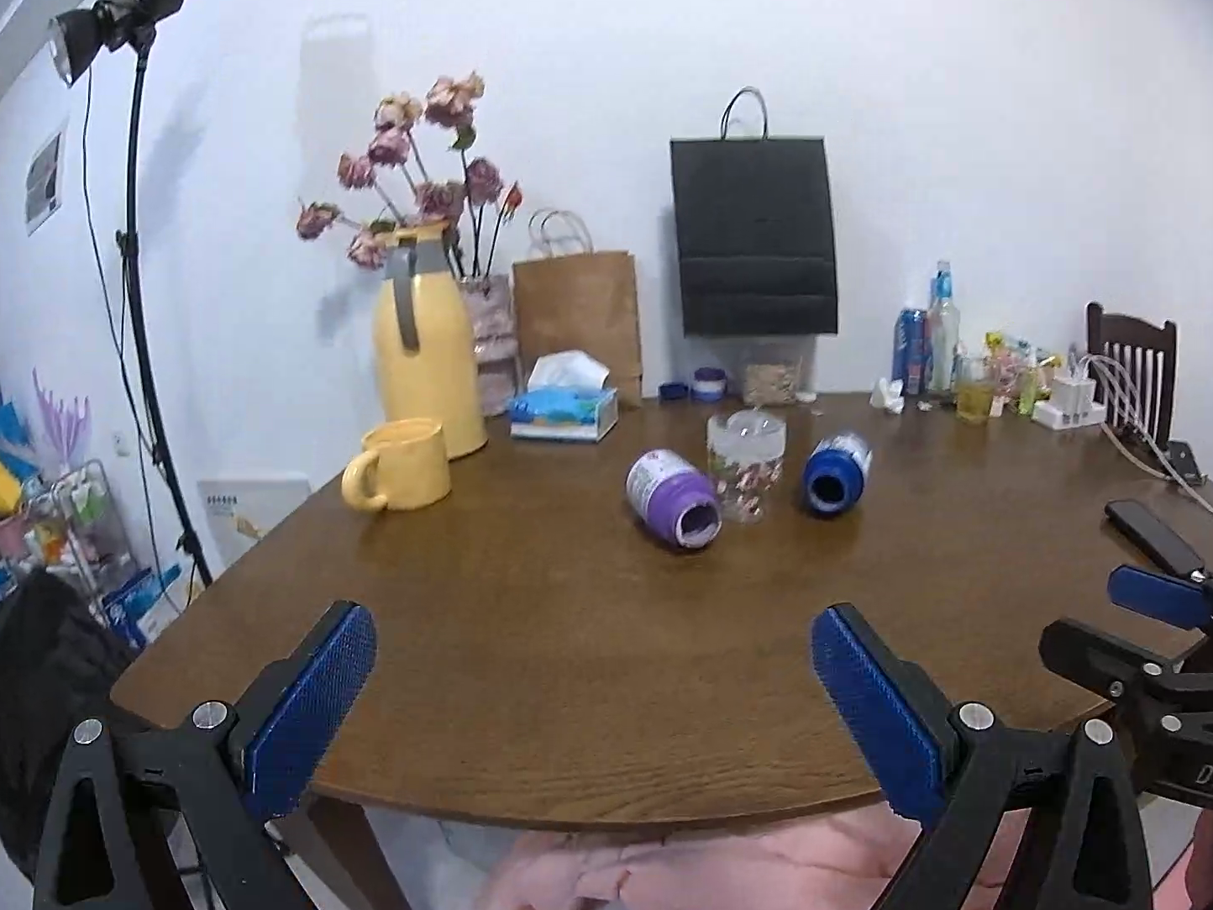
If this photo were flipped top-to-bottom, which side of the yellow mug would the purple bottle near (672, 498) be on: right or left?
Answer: right
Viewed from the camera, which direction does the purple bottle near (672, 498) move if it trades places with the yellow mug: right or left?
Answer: left
